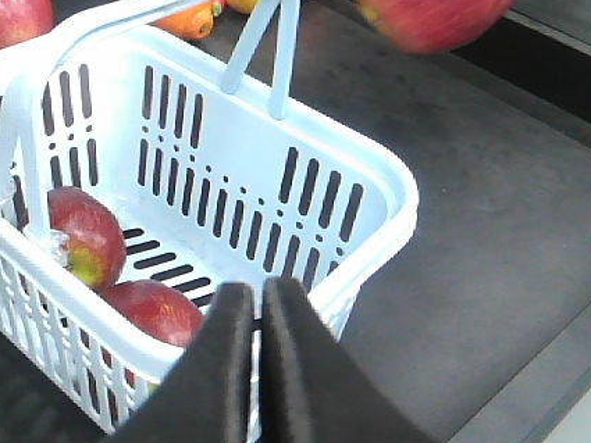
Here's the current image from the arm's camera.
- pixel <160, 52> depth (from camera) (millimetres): 473
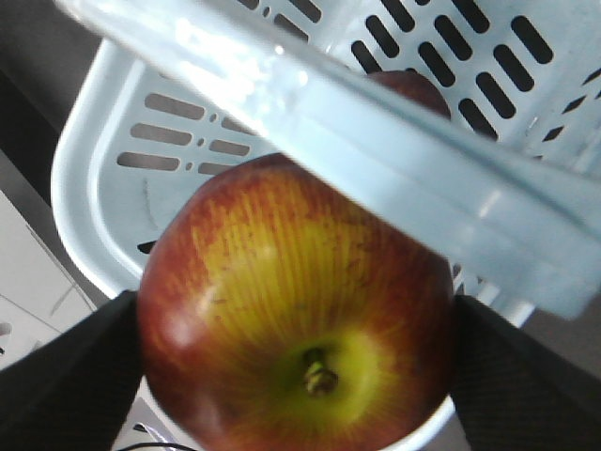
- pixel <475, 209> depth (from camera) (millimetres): 67
